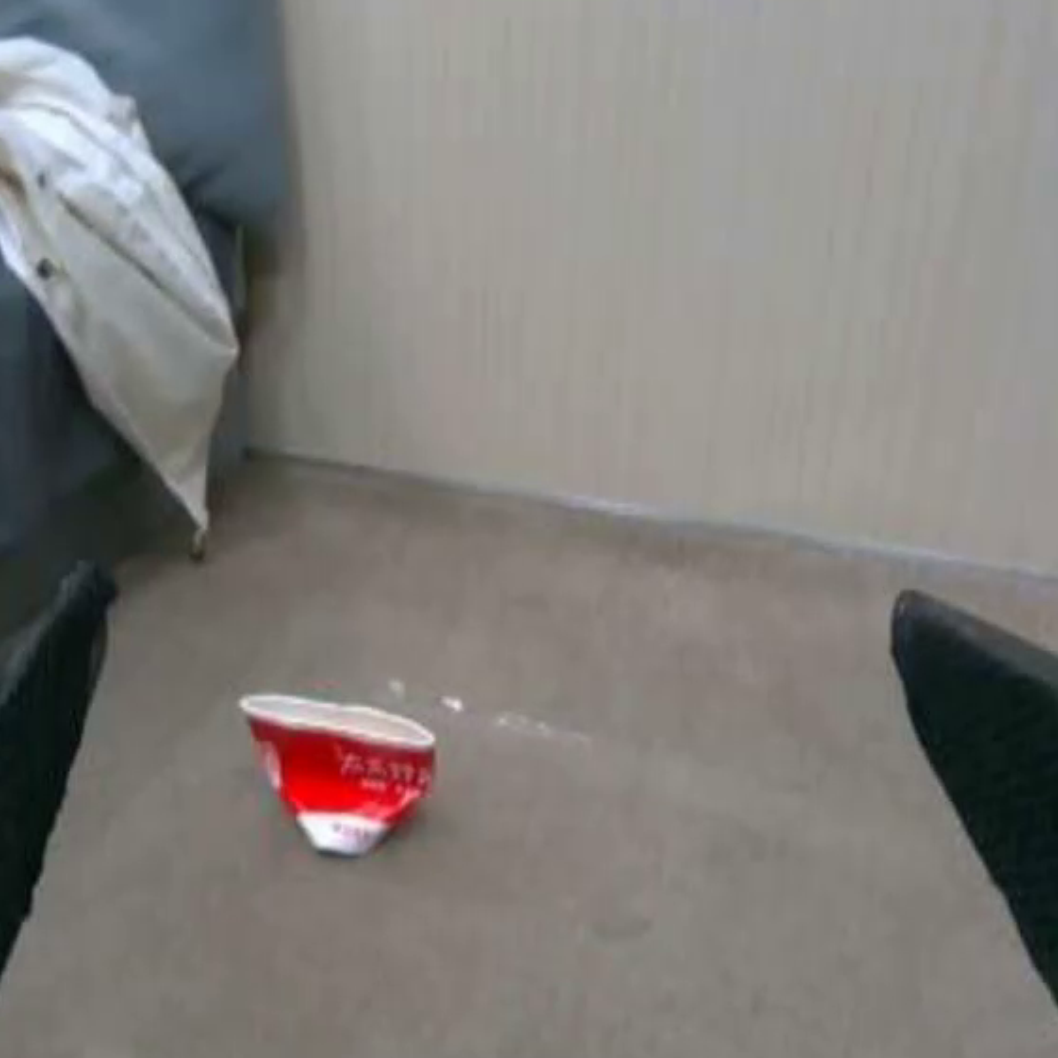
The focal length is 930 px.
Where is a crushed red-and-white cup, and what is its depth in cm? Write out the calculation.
Pixel: (347, 764)
Opposite edges: (265, 769), (426, 791)
Size in the image = √((426 − 265)² + (791 − 769)²) = 162 px
Actual size ≈ 12.9 cm
Depth = focal length × actual size ÷ size in the image = 930 × 12.9 ÷ 162 = 74.1 cm
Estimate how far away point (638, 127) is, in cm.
105.0
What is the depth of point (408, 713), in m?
0.86
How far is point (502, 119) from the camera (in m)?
1.10
